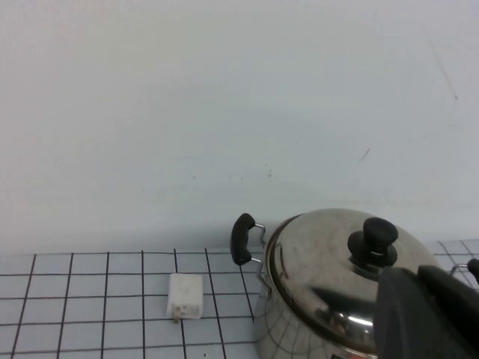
Which direction of camera yaw, right or left, would take the lid at (x=328, y=256) farther from the middle of the image? left
If I push the lid at (x=328, y=256) from its left side, will it move toward the centre or away from the centre of the photo? away from the centre
